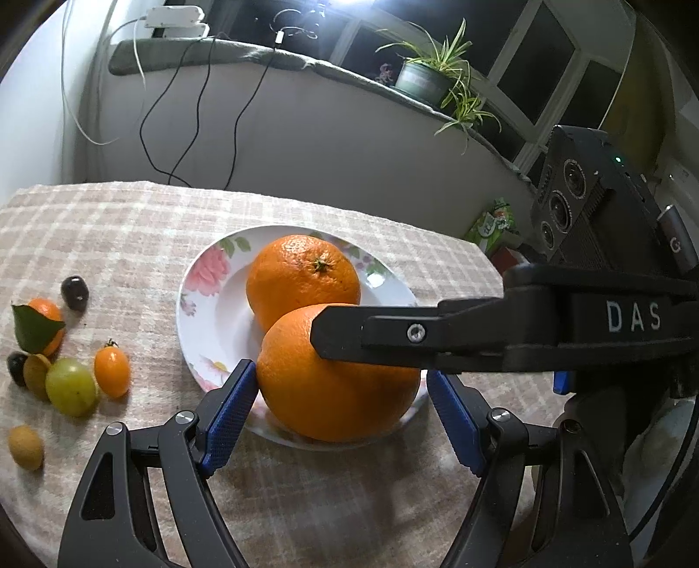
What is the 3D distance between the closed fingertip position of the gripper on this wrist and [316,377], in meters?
0.04

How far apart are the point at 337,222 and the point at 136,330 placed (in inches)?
10.03

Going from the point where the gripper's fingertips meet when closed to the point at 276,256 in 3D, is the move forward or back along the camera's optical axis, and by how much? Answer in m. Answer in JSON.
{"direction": "forward", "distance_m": 0.020}

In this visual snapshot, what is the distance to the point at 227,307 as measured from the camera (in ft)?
0.55

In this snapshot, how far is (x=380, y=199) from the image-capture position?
2.297ft

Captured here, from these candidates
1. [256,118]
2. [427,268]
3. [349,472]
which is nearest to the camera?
[349,472]

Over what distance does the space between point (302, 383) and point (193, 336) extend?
7.4 cm

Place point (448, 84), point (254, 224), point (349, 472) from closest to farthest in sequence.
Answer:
point (349, 472), point (254, 224), point (448, 84)

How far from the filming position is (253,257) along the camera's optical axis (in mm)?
198

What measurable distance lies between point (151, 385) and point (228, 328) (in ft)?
0.21

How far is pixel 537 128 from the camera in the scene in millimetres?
1358

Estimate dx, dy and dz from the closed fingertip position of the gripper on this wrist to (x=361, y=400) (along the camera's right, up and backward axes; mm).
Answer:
(6, -6, 37)

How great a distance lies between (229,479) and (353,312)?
11.1cm

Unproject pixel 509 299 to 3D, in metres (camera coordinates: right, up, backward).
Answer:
(0.031, -0.002, -0.043)

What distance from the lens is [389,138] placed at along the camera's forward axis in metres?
0.56

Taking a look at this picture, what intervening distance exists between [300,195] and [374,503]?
24.74 inches

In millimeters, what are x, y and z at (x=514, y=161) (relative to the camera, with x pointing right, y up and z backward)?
(1335, 1008, -1620)

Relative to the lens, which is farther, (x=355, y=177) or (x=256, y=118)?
(x=355, y=177)

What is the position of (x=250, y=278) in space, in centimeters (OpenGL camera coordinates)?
(-5.6, 0.7, -15.4)

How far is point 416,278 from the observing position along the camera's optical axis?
30.9 centimetres

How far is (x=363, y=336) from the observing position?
0.08 m

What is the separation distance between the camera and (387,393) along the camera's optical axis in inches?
3.81

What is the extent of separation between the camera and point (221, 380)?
0.12m

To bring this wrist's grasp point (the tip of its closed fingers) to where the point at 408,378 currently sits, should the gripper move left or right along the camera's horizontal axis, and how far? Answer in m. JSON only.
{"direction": "right", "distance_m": 0.026}

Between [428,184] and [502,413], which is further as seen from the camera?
[428,184]

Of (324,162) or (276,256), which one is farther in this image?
(324,162)
